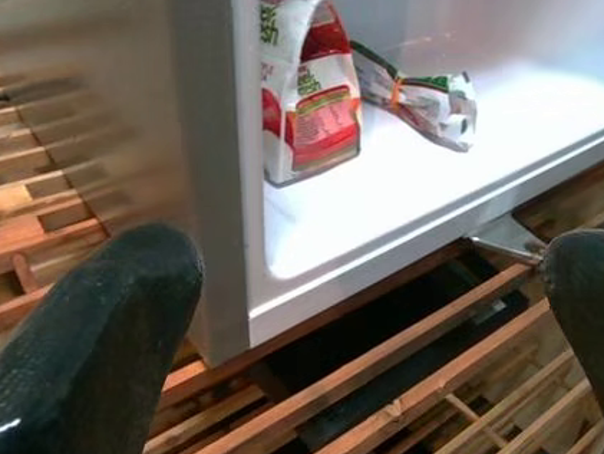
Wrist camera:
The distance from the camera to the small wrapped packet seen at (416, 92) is 404 millimetres.
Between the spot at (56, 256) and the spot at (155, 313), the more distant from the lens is the spot at (56, 256).
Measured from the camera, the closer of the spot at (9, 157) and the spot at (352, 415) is the spot at (352, 415).
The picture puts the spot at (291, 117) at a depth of 331 millimetres.
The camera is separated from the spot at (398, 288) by 365 millimetres.
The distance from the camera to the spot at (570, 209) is 427 millimetres.
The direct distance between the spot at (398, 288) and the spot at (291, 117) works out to 125 millimetres.
